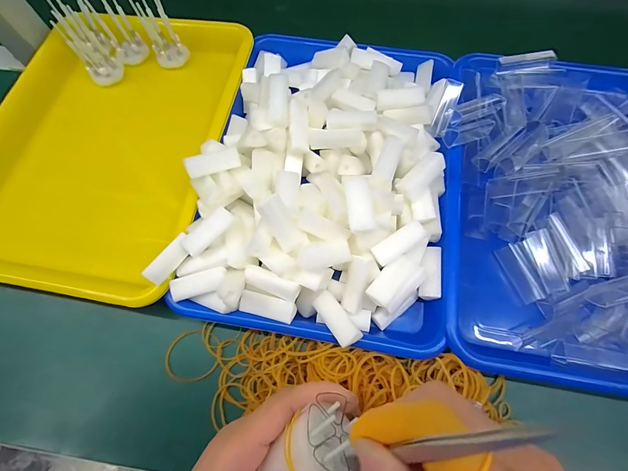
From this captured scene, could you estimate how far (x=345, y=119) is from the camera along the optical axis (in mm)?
300

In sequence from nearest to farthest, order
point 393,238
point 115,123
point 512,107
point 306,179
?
1. point 393,238
2. point 306,179
3. point 512,107
4. point 115,123

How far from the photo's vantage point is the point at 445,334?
0.834 feet

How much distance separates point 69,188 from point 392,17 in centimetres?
175.8

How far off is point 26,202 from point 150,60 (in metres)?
0.223

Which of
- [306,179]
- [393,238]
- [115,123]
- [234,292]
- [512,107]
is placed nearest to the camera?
[234,292]

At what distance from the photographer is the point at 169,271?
0.263 meters

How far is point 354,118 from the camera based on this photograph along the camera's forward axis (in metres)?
0.299

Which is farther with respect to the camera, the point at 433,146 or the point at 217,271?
the point at 433,146

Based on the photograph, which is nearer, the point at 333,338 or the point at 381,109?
the point at 333,338

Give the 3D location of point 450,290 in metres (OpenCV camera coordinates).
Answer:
(0.115, 0.046, 0.265)

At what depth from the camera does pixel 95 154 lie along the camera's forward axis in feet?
1.392

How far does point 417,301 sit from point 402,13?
71.11 inches

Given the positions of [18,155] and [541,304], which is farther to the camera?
[18,155]

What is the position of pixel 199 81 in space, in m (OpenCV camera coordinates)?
(-0.160, -0.216, 0.451)

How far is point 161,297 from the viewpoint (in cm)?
26.9

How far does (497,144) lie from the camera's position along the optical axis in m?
0.317

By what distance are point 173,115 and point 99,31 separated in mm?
122

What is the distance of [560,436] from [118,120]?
25.60 inches

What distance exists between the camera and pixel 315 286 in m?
0.248

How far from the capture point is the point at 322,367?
24.4 centimetres

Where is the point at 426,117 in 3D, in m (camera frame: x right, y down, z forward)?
(0.111, -0.116, 0.314)

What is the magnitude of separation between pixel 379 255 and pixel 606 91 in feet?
0.970
